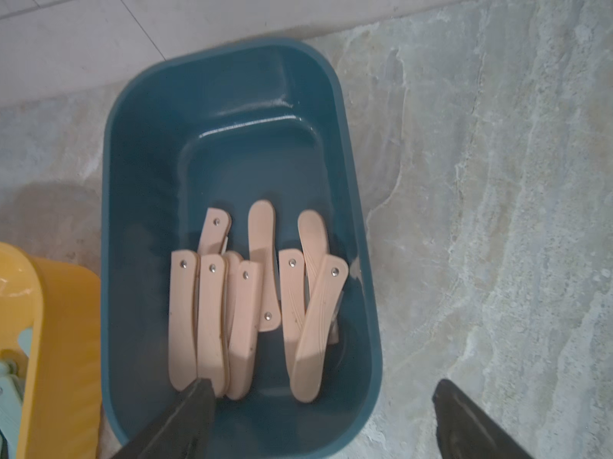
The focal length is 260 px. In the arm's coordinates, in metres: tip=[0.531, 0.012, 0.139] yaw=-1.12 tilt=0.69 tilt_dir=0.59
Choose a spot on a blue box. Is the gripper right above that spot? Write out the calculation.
Blue box: at (242, 119)
Where the gripper would land: (337, 344)
Offset right in the picture ≈ -0.082 m
Offset up in the picture ≈ 0.177 m
Picture right, in the arm's axes = (cos(yaw), sin(yaw)) = (cos(-1.12), sin(-1.12)) = (0.436, -0.900)
Picture up, in the arm's axes = (-sin(yaw), cos(yaw)) = (0.900, 0.436)
Move = offset right · picture right + offset up · picture up = -0.082 · (0.436, -0.900) + 0.177 · (0.900, 0.436) = (0.124, 0.151) m
Target = tip + move = (0.531, 0.012) + (0.124, 0.151) = (0.655, 0.163) m
Distance to move = √(0.124² + 0.151²) = 0.195 m
Lined up (within 0.02 m)? 0.195 ≥ 0.02, so no
